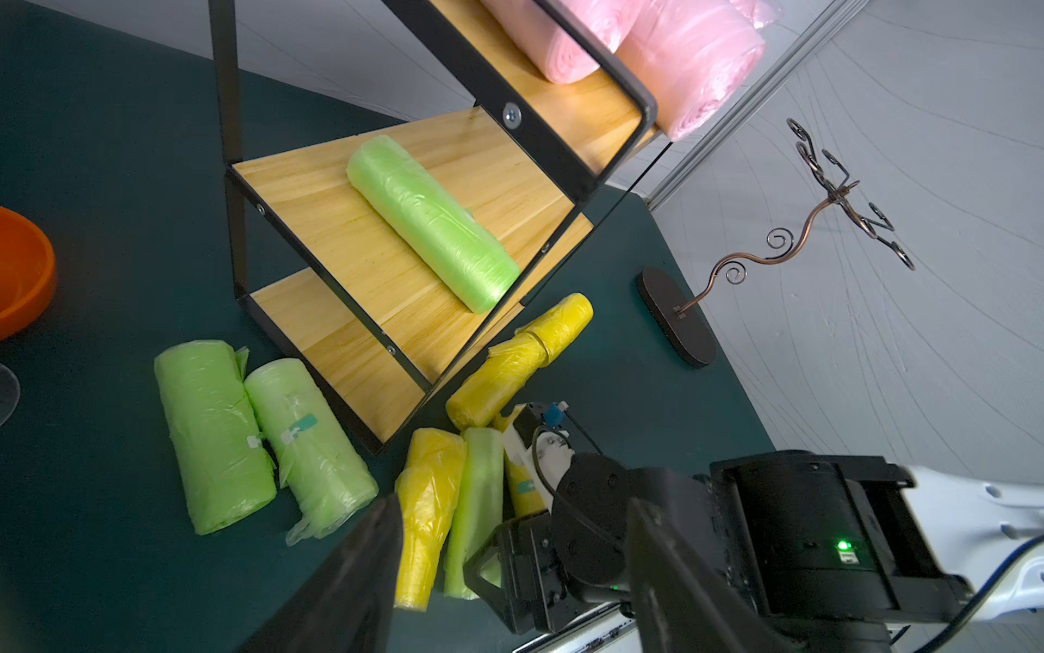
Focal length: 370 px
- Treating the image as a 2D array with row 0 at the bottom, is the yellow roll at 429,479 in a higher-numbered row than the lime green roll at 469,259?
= no
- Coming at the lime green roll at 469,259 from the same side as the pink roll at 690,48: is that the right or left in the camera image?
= right
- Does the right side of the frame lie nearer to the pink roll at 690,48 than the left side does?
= yes
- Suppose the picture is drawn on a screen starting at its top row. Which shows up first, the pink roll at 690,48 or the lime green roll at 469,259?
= the pink roll
